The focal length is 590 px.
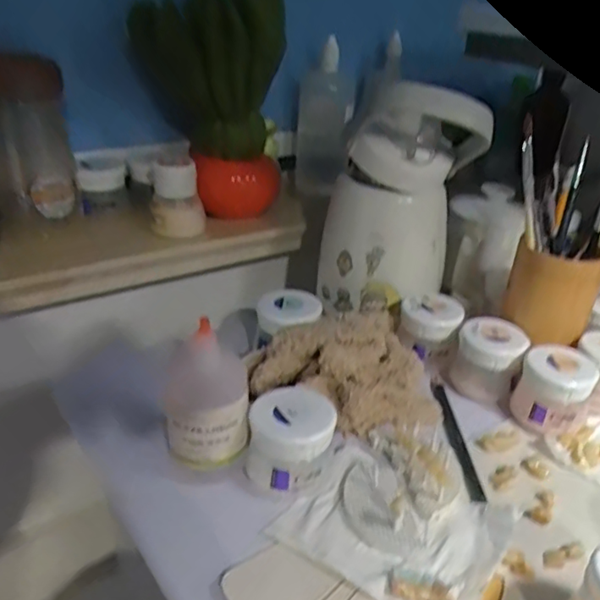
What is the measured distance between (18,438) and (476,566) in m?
0.47

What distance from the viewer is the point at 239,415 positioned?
0.34 m

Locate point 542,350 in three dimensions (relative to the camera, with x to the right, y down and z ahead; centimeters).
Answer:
(17.6, 3.7, 41.4)

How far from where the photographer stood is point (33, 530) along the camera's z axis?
628mm

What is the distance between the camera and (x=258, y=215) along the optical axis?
0.61 metres

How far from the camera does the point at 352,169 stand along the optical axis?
510 millimetres

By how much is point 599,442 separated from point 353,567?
20.8 centimetres

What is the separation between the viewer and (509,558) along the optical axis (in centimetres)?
30.6

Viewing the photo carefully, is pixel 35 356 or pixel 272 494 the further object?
pixel 35 356

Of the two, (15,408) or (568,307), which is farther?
(15,408)

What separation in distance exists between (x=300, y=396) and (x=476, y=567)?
136mm

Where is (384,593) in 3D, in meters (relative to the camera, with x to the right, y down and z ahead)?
(0.043, 0.150, 0.289)

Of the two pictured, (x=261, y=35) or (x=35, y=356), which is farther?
(x=35, y=356)

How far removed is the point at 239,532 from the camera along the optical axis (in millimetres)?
329

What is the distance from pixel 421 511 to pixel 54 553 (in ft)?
1.58

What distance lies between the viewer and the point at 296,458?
336 millimetres

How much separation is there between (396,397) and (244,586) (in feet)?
0.55

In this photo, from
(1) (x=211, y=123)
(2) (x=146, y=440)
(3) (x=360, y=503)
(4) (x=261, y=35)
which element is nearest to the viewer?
(3) (x=360, y=503)

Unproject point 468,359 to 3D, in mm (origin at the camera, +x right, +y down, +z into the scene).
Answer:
(131, 46, 445)

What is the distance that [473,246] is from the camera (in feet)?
1.77

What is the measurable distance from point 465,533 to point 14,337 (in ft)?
1.36

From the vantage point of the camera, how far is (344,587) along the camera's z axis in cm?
29.3

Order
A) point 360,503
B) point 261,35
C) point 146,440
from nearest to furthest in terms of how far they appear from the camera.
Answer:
point 360,503 → point 146,440 → point 261,35
